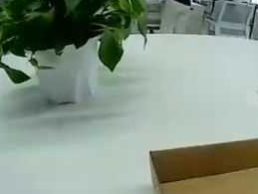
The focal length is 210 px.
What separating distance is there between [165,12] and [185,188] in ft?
8.593

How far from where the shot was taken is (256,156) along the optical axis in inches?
8.89

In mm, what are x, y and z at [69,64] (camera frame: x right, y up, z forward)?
(-116, 64, 390)

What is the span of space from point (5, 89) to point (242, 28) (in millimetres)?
2652

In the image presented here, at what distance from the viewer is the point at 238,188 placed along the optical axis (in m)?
0.188

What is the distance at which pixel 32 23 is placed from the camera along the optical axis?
0.291m

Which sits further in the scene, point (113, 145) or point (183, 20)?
point (183, 20)

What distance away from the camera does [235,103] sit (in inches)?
15.84

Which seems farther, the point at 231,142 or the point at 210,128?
the point at 210,128

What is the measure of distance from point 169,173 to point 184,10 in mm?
2610

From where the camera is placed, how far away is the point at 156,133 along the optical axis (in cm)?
33.5

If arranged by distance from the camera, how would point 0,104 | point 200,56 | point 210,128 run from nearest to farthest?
point 210,128, point 0,104, point 200,56

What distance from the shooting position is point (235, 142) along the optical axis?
22.6 centimetres

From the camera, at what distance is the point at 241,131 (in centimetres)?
31.9

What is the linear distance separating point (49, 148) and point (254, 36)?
129.04 inches

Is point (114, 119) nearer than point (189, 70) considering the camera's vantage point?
Yes

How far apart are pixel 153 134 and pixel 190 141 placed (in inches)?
2.39

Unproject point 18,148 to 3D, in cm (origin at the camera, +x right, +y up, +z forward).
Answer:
(-20.2, -8.1, 33.1)

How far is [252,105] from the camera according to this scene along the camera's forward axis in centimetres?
38.9

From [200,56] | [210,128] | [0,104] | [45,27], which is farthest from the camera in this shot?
[200,56]

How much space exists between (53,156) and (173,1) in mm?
2514

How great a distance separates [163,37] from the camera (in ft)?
2.884

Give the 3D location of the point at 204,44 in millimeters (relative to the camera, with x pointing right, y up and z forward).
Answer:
(293, 220, 788)
